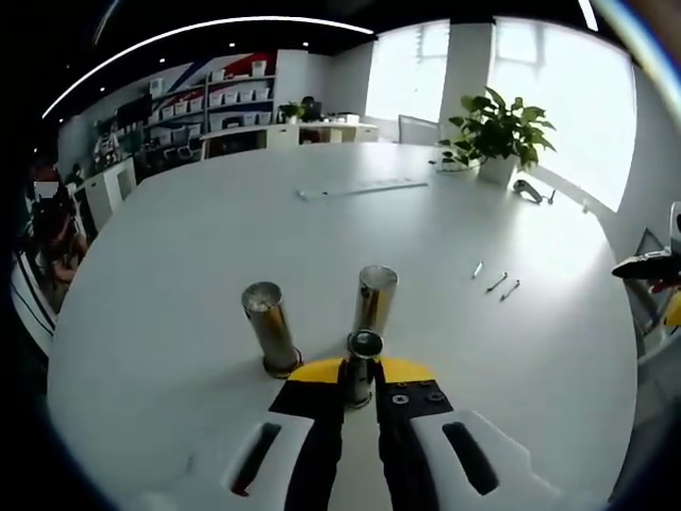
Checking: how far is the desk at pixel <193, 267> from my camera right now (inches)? about 7.6in
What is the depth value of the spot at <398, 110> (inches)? about 116.4in
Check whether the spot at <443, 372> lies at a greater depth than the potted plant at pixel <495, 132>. no
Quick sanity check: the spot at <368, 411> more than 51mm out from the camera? yes
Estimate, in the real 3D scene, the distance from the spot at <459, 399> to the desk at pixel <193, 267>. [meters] about 0.266m
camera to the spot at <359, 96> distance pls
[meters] about 3.530m
